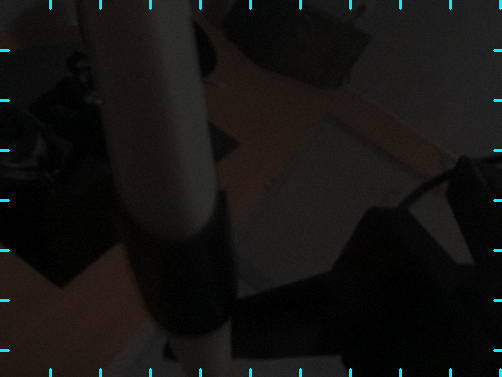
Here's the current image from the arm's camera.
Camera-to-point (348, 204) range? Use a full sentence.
The distance between the lens and point (348, 204) is 1.7 m.
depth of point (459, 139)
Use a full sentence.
From the look of it, point (459, 139) is 1.9 m from the camera.
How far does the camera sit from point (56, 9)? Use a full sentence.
From the viewpoint of this photo, point (56, 9) is 1.0 m away.
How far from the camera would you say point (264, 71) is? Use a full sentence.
Point (264, 71) sits 1.6 m from the camera.
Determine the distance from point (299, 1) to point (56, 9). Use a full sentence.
In the real scene, point (299, 1) and point (56, 9) are separated by 0.7 m, point to point.
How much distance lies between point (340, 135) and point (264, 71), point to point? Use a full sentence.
Point (340, 135) and point (264, 71) are 0.3 m apart.
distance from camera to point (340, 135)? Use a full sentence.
Point (340, 135) sits 1.6 m from the camera.
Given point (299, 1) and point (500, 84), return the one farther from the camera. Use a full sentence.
Of point (299, 1) and point (500, 84), the one sitting further away is point (500, 84).
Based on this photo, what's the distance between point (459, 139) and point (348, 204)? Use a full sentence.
The real-world distance between point (459, 139) and point (348, 204) is approximately 0.4 m.
